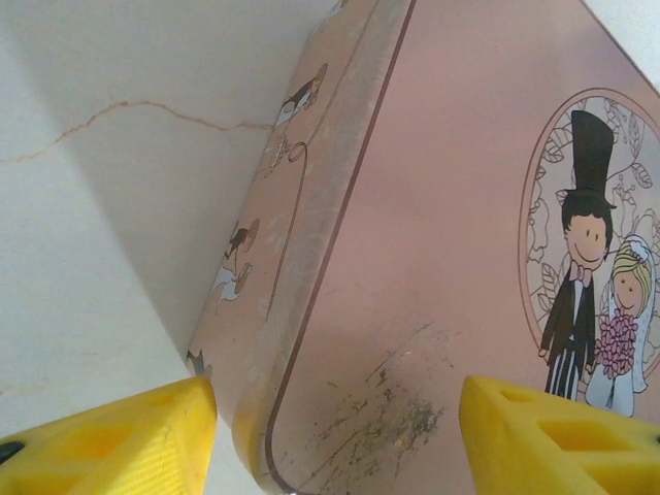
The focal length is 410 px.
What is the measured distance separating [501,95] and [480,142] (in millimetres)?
19

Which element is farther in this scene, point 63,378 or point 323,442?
point 63,378

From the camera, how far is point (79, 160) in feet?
0.463

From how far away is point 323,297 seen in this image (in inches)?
3.53

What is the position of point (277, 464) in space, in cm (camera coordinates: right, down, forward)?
(-1.1, 4.6, 8.4)

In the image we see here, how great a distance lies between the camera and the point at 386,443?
0.097m

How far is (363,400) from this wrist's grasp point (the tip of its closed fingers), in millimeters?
6

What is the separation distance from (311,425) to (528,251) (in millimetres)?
85

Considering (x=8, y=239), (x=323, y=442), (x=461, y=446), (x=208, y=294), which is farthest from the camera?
(x=208, y=294)

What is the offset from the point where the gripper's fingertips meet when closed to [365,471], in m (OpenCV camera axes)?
(0.006, 0.018, 0.001)

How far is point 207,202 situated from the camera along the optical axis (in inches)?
6.39

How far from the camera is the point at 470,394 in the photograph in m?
0.087

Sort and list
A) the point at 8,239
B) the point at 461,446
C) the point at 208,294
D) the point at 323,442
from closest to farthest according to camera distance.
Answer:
the point at 323,442 → the point at 461,446 → the point at 8,239 → the point at 208,294

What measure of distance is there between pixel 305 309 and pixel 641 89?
0.568ft

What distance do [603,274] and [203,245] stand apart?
15.1 centimetres

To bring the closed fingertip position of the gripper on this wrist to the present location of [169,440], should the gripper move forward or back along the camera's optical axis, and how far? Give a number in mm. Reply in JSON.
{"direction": "back", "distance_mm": 23}

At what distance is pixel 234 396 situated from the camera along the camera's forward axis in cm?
9.5

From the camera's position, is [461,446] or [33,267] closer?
[461,446]

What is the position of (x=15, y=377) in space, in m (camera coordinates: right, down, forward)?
(-0.102, 0.043, 0.131)

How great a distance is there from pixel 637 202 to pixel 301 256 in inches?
5.82

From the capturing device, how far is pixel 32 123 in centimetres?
13.5

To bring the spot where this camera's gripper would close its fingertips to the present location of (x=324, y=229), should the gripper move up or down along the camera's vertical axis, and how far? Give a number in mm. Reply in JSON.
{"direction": "up", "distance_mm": 38}

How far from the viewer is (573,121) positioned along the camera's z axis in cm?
14.0

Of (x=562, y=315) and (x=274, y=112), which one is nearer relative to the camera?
(x=562, y=315)

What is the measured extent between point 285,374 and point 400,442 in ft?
0.123

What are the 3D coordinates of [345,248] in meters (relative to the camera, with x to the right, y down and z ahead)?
(0.003, 0.001, 0.093)

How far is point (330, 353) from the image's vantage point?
0.090 metres
